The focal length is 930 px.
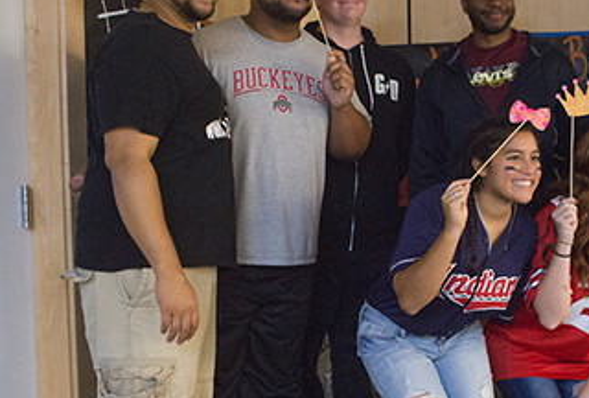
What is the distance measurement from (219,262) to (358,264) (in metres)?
0.77

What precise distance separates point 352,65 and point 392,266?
0.87 m

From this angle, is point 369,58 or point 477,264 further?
point 369,58

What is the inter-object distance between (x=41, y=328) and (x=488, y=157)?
50.7 inches

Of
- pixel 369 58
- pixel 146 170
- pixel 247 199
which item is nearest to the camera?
pixel 146 170

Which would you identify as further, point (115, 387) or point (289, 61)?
point (289, 61)

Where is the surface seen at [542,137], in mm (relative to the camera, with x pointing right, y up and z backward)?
(739, 184, -2755)

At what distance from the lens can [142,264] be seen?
2107 mm

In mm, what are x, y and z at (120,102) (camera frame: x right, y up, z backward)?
(-372, 206, -2050)

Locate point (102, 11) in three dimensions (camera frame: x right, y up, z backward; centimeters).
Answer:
(-54, 52, -269)

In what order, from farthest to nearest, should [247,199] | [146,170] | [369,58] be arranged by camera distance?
[369,58], [247,199], [146,170]

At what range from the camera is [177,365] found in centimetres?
214

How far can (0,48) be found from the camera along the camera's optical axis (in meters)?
2.51

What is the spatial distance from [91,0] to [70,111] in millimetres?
327

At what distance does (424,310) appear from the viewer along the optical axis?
2.34m

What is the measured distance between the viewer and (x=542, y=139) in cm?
275

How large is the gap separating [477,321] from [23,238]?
1243mm

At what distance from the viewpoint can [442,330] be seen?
2.35 meters

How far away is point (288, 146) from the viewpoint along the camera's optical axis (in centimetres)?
254

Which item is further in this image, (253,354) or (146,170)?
(253,354)

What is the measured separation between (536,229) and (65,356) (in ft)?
4.30

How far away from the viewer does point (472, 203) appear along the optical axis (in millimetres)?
2370

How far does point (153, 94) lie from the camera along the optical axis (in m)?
2.08
